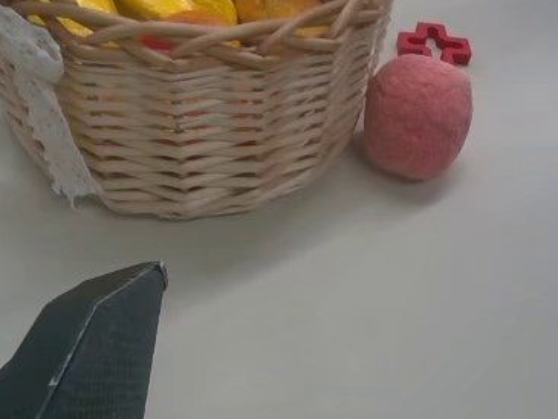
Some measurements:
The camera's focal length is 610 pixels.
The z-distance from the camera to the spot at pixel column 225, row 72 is 8.7 inches.
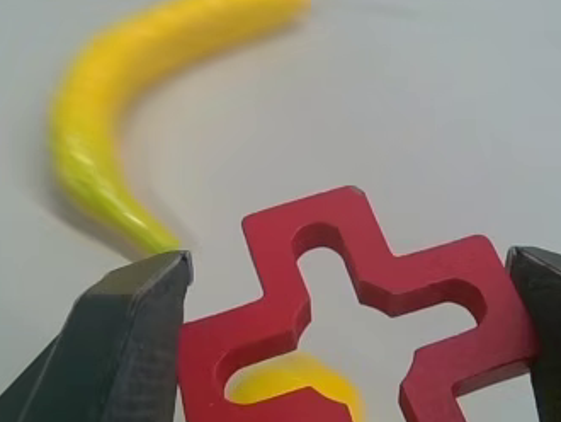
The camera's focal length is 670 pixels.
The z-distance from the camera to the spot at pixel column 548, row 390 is 3.4 inches.
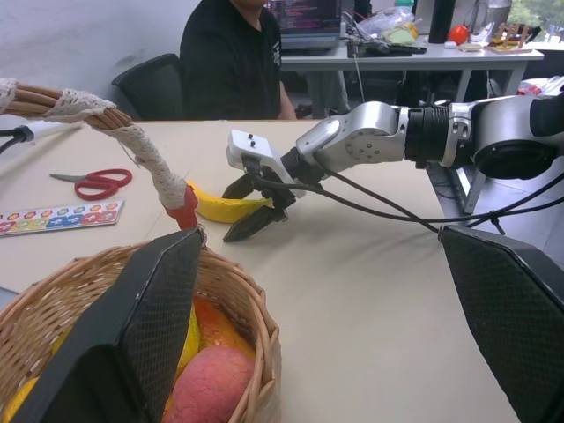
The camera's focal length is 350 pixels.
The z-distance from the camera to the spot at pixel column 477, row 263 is 3.3 inches.
